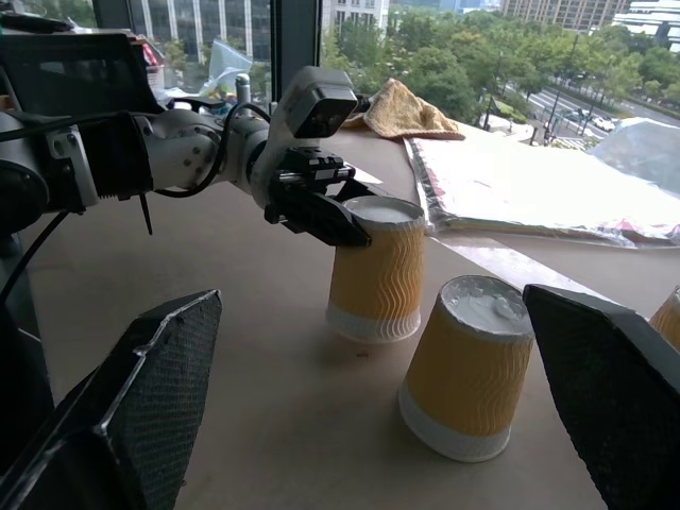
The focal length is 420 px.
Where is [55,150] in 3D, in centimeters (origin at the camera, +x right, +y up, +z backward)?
(-18.7, 7.0, -27.8)

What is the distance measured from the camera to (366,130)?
73.6 cm

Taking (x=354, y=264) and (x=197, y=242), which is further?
(x=197, y=242)

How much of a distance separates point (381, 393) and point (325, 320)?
0.253ft

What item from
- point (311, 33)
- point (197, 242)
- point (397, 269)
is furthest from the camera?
point (311, 33)

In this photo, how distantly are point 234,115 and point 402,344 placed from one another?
0.741 ft

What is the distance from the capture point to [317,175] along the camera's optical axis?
1.023 ft

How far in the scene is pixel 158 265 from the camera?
369mm

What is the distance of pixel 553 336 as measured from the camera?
0.089 metres

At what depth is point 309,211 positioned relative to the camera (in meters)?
0.286

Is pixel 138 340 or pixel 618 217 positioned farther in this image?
pixel 618 217

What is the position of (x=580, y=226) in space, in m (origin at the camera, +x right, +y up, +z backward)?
(0.264, 0.031, -0.449)

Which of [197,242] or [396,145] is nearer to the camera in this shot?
[197,242]

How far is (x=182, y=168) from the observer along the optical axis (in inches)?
13.18

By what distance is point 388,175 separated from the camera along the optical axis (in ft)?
1.884

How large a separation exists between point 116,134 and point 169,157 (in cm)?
3.9

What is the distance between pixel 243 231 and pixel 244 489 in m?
0.261

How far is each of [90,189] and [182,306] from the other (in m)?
0.265

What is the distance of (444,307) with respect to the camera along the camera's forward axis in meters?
0.228

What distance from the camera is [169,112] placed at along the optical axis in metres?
0.331

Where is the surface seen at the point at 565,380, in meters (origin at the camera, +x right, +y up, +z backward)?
(0.046, -0.025, -0.084)

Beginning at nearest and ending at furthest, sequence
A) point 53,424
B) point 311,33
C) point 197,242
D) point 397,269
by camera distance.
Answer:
point 53,424 < point 397,269 < point 197,242 < point 311,33

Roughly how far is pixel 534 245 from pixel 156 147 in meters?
0.371
